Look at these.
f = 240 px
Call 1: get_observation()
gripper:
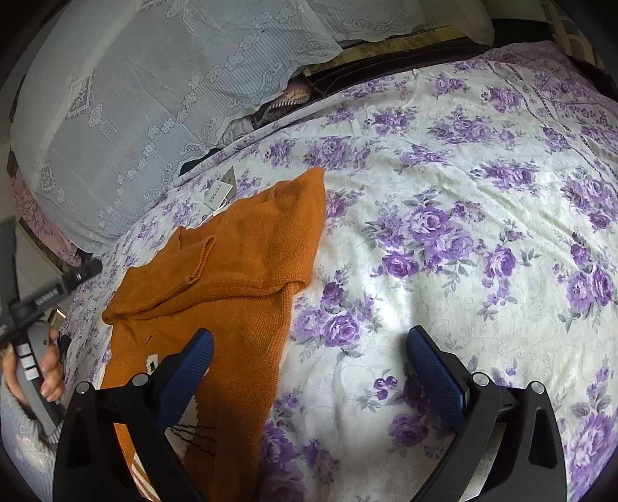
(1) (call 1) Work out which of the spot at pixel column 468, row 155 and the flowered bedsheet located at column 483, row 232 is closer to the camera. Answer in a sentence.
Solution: The nearer to the camera, of the spot at pixel column 468, row 155 and the flowered bedsheet located at column 483, row 232, is the flowered bedsheet located at column 483, row 232.
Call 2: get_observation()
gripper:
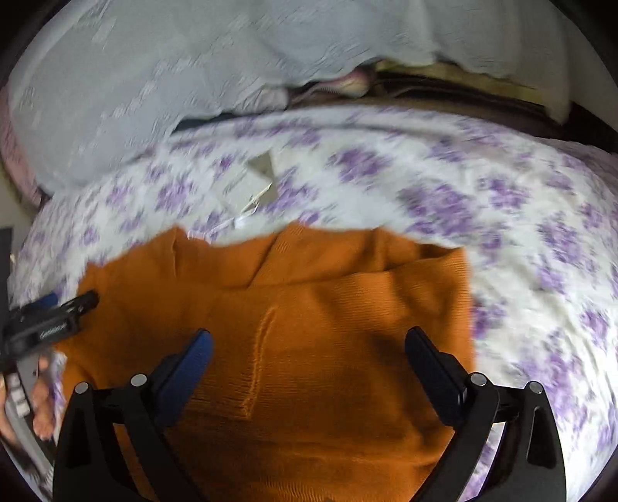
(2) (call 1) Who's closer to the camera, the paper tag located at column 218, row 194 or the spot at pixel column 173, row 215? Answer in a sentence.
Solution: For the paper tag located at column 218, row 194 versus the spot at pixel column 173, row 215, closer to the camera is the paper tag located at column 218, row 194.
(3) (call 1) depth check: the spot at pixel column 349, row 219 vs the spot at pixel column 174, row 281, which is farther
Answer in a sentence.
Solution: Measured from the camera, the farther of the spot at pixel column 349, row 219 and the spot at pixel column 174, row 281 is the spot at pixel column 174, row 281.
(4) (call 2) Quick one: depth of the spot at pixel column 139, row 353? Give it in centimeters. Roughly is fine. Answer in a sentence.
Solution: The spot at pixel column 139, row 353 has a depth from the camera of 13 centimetres.
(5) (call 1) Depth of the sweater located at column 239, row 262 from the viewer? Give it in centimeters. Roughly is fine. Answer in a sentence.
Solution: From the look of it, the sweater located at column 239, row 262 is 18 centimetres from the camera.
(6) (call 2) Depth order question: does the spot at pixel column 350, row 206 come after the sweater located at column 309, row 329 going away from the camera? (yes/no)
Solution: yes
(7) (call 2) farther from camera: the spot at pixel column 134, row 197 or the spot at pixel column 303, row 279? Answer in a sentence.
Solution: From the camera's viewpoint, the farther of the spot at pixel column 134, row 197 and the spot at pixel column 303, row 279 is the spot at pixel column 134, row 197.
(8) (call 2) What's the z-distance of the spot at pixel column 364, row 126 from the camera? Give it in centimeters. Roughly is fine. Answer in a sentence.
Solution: The spot at pixel column 364, row 126 lies at roughly 24 centimetres from the camera.
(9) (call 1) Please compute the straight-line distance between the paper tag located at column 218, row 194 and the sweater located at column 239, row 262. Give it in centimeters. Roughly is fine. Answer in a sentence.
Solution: In the real scene, the paper tag located at column 218, row 194 and the sweater located at column 239, row 262 are separated by 23 centimetres, point to point.
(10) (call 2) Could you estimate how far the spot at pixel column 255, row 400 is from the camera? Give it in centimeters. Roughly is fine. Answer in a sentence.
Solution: The camera sees the spot at pixel column 255, row 400 at a depth of 10 centimetres.
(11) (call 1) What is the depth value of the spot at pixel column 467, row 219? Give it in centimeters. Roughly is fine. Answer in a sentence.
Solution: From the look of it, the spot at pixel column 467, row 219 is 12 centimetres from the camera.
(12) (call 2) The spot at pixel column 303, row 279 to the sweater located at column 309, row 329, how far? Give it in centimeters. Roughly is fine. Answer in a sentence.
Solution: A straight line from the spot at pixel column 303, row 279 to the sweater located at column 309, row 329 would be 4 centimetres long.
